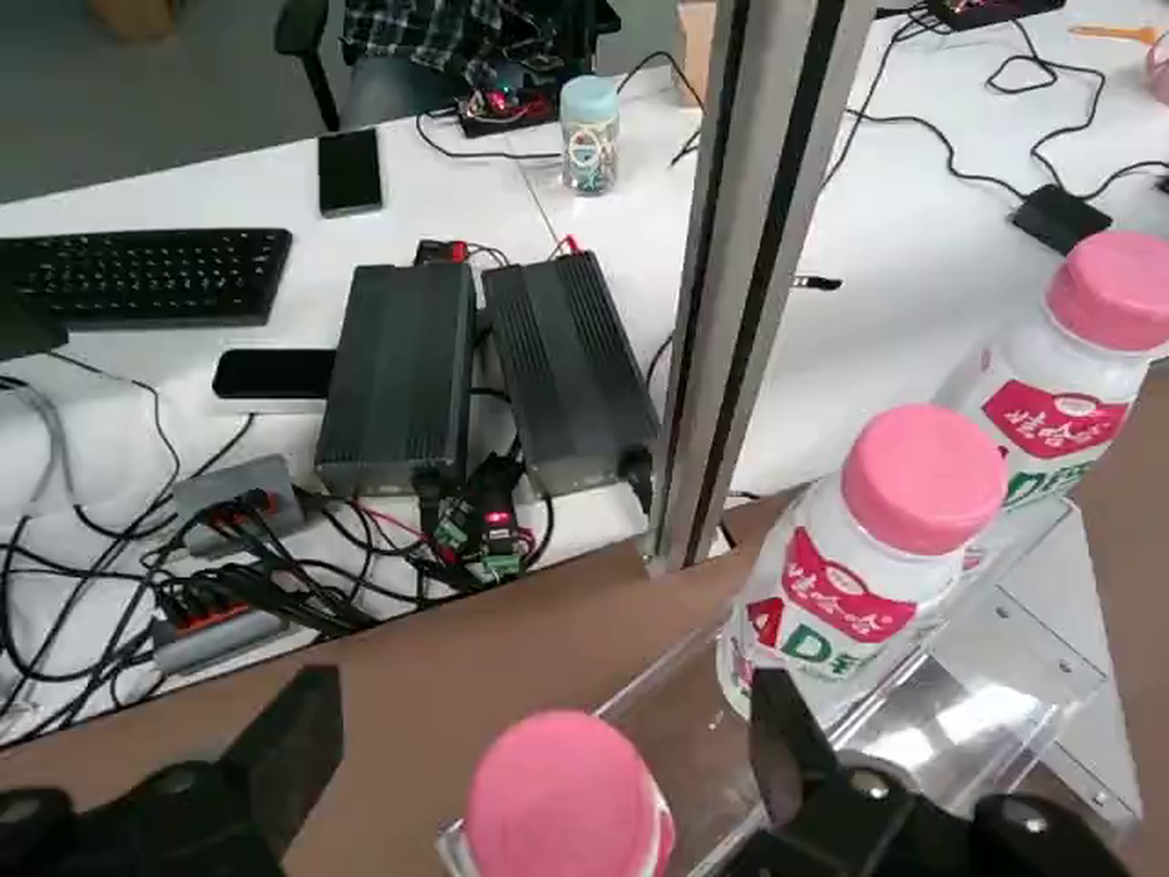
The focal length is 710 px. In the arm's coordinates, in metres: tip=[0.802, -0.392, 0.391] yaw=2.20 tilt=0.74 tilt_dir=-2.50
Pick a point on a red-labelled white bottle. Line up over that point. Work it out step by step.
Red-labelled white bottle: pixel (859, 561)
Spot straight below the gripper: (591, 855)
Offset right in the picture: about 0.087 m
Offset up in the picture: about 0.045 m
Picture right, in the arm's axes = (cos(yaw), sin(yaw)) = (cos(2.20), sin(2.20)) = (-0.589, 0.808)
Picture up, in the arm's axes = (-sin(yaw), cos(yaw)) = (-0.808, -0.589)
Move = offset right * picture right + offset up * picture up = 0.087 * (-0.589, 0.808) + 0.045 * (-0.808, -0.589) = (-0.088, 0.044) m
Target = tip + move = (0.802, -0.392) + (-0.088, 0.044) = (0.714, -0.348) m
Length of the move = sqrt((-0.088)^2 + 0.044^2) = 0.098 m
Lined up to begin with (within 0.02 m)? 0.098 >= 0.02, so no
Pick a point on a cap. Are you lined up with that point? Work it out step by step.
Cap: pixel (923, 483)
Spot straight below the gripper: (591, 855)
Offset right in the picture: about 0.097 m
Offset up in the picture: about 0.053 m
Picture right, in the arm's axes = (cos(yaw), sin(yaw)) = (cos(2.20), sin(2.20)) = (-0.589, 0.808)
Picture up, in the arm's axes = (-sin(yaw), cos(yaw)) = (-0.808, -0.589)
Move = offset right * picture right + offset up * picture up = 0.097 * (-0.589, 0.808) + 0.053 * (-0.808, -0.589) = (-0.100, 0.047) m
Target = tip + move = (0.802, -0.392) + (-0.100, 0.047) = (0.702, -0.345) m
Length of the move = sqrt((-0.100)^2 + 0.047^2) = 0.110 m
Lined up (within 0.02 m)? 0.110 >= 0.02, so no
